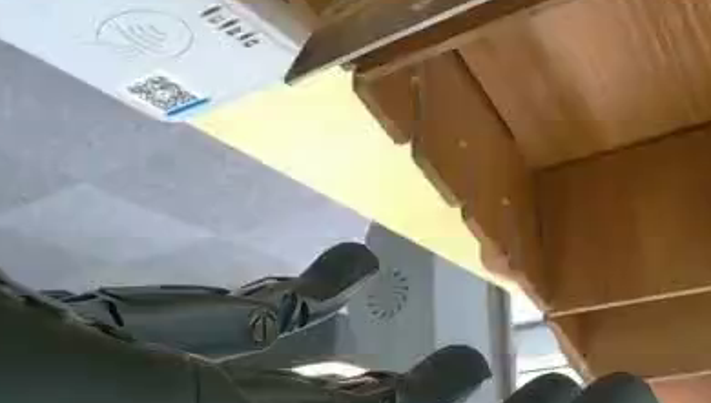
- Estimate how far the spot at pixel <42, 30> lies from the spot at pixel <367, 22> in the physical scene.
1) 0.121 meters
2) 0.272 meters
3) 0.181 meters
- 3) 0.181 meters
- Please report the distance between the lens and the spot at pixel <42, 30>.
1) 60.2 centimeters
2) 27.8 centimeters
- 2) 27.8 centimeters
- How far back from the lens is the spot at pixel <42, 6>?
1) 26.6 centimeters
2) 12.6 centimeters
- 1) 26.6 centimeters
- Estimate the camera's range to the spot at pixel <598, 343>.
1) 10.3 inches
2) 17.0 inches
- 1) 10.3 inches
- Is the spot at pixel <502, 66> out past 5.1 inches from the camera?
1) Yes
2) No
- 1) Yes
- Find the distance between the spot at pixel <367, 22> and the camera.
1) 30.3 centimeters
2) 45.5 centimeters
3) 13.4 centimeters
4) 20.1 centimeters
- 3) 13.4 centimeters
